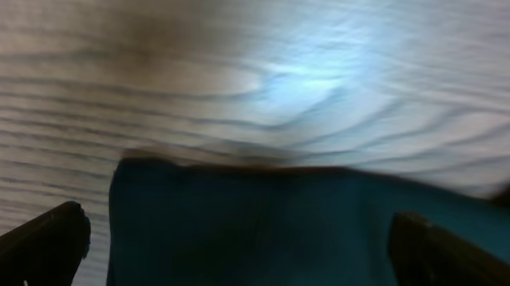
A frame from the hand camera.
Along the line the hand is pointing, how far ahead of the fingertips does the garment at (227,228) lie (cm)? approx. 5 cm
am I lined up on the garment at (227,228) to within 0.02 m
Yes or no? no
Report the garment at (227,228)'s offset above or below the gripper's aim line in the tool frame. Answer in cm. down by 6 cm
